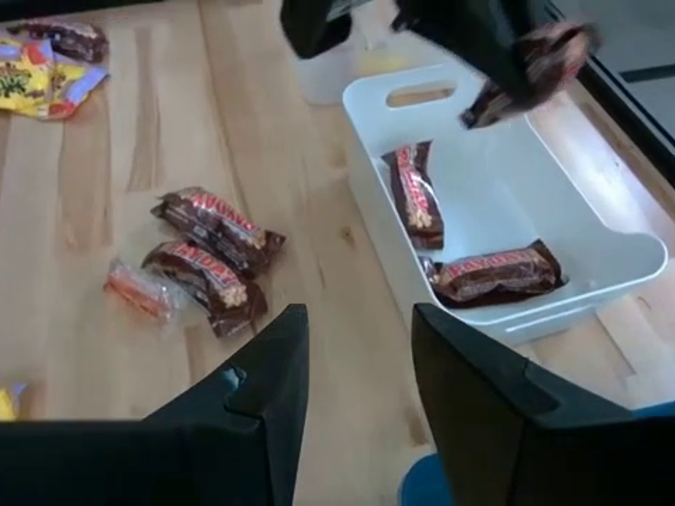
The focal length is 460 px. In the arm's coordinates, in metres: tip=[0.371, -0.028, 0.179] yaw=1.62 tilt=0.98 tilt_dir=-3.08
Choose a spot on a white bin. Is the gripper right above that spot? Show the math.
White bin: pixel (513, 201)
Going straight down, the gripper lands at: (354, 471)
Error right in the picture ~ 0.132 m
Error up in the picture ~ 0.193 m
Picture right, in the arm's axes = (cos(yaw), sin(yaw)) = (cos(1.62), sin(1.62)) = (-0.049, 0.999)
Picture up, in the arm's axes = (-sin(yaw), cos(yaw)) = (-0.999, -0.049)
Move = error right * picture right + error up * picture up = 0.132 * (-0.049, 0.999) + 0.193 * (-0.999, -0.049) = (-0.199, 0.122) m
Target = tip + move = (0.371, -0.028) + (-0.199, 0.122) = (0.172, 0.094) m
Length of the move = sqrt((-0.199)**2 + 0.122**2) = 0.233 m
Lined up (within 0.02 m)? 0.233 >= 0.02, so no
